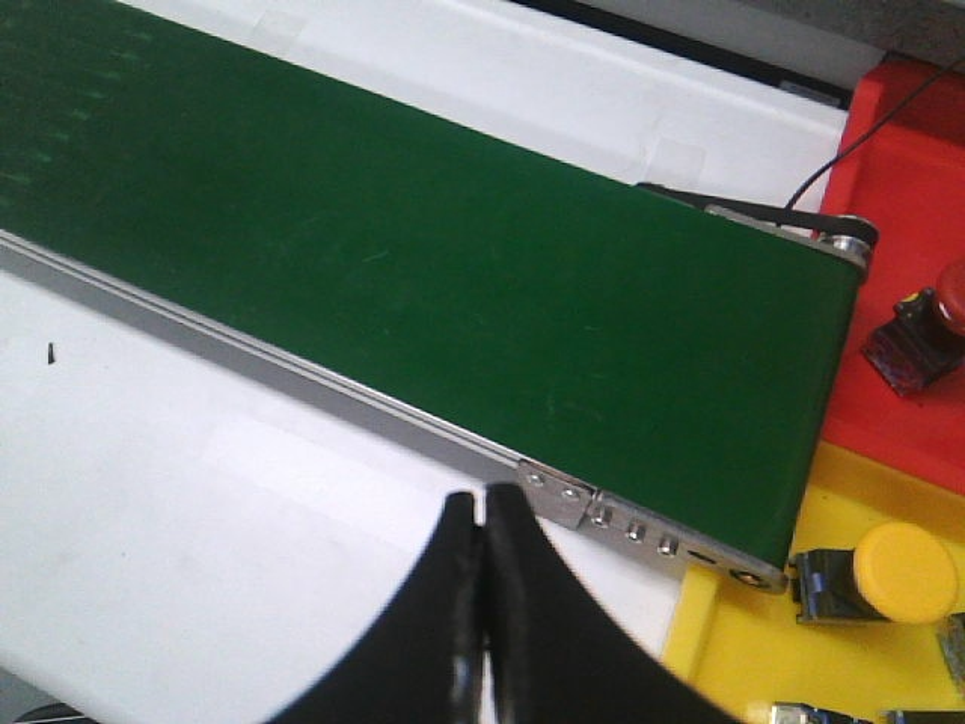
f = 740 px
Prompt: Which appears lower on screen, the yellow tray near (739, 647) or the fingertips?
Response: In the picture, the yellow tray near (739, 647) appears lower than the fingertips.

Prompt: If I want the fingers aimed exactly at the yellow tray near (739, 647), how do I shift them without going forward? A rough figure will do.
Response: Move 0.12 m to the right and 0.17 m down to align with the yellow tray near (739, 647).

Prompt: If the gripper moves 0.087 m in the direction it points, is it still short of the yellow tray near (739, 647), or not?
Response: Yes

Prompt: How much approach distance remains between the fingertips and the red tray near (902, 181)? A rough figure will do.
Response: About 0.35 m.

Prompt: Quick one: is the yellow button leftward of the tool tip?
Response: No

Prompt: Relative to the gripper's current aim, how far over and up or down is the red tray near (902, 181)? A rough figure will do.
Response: 0.25 m to the right and 0.01 m up to line up with the red tray near (902, 181).

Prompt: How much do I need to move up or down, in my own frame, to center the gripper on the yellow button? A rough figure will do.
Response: About 0.10 m down.

